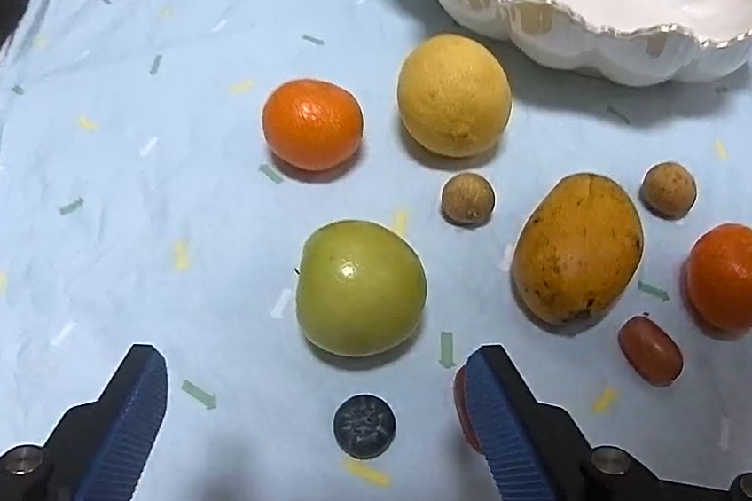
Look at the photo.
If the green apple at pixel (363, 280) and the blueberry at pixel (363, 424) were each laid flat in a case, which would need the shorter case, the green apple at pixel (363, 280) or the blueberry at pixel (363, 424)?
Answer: the blueberry
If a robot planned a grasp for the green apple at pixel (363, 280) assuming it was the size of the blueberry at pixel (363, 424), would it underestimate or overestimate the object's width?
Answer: underestimate
